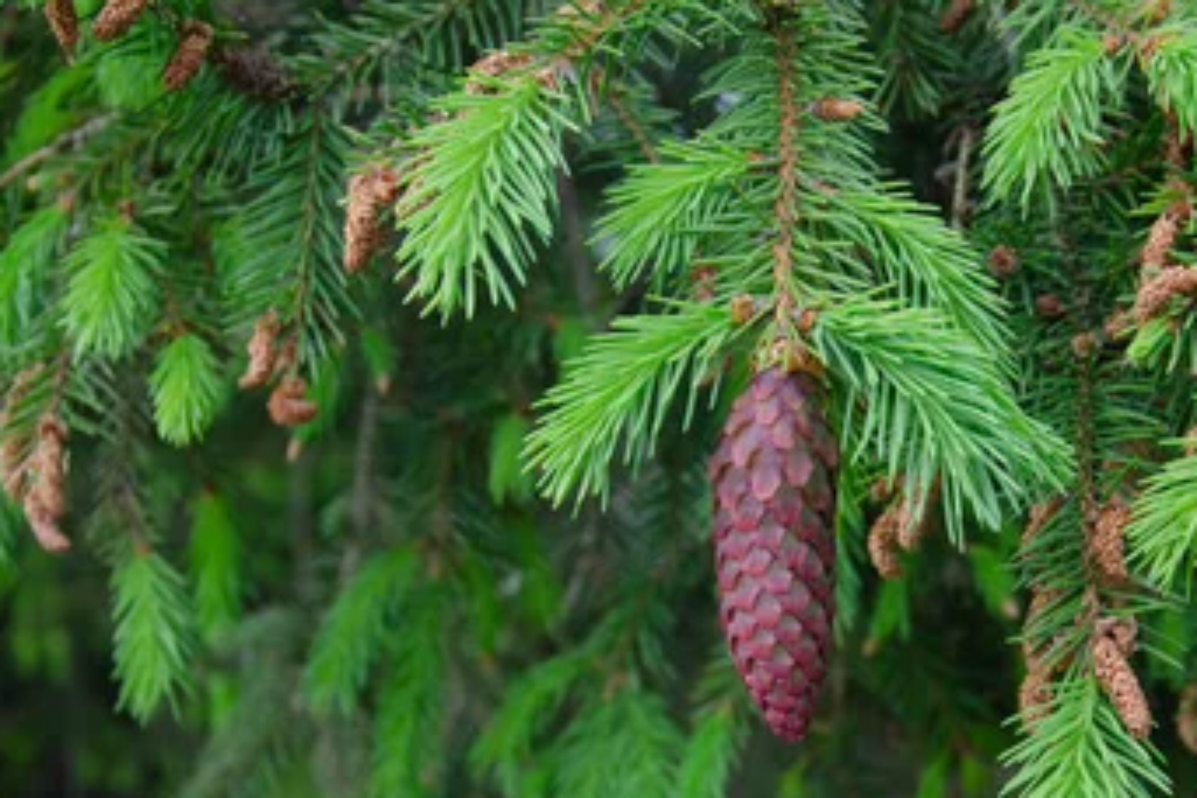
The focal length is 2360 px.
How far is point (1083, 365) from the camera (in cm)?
64.4
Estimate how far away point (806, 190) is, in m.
0.597
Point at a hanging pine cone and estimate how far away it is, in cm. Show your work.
Location: (778, 544)
Edge pixels: (775, 372), (785, 740)
Apparent size = √((785 − 775)² + (740 − 372)²) = 368 px
True size ≈ 8.4 cm
Depth = focal length × true size ÷ apparent size = 2360 × 8.4 ÷ 368 = 53.9 cm
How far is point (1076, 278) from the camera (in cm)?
66.8
